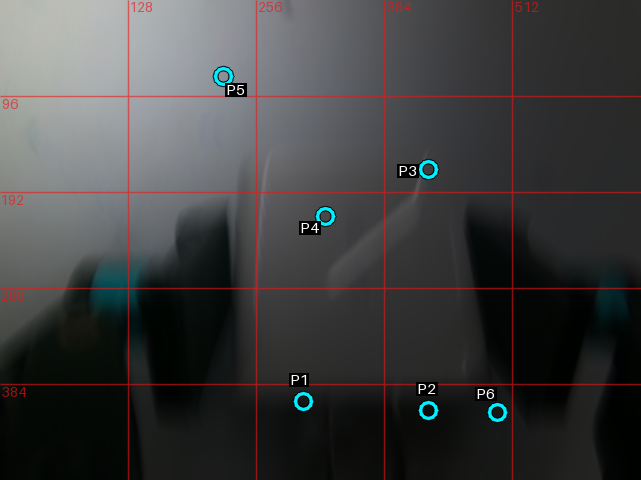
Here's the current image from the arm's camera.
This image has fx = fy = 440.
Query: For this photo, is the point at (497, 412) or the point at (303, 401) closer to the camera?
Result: point at (303, 401)
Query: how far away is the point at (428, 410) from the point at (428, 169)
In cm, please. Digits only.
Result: 5.2
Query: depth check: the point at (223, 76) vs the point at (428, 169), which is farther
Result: point at (223, 76)
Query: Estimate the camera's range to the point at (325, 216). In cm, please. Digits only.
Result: 8.3
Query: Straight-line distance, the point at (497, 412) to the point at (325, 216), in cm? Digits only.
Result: 5.8
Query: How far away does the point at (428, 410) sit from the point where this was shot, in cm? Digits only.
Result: 9.5
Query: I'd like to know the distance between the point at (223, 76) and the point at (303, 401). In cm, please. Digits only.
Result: 10.1
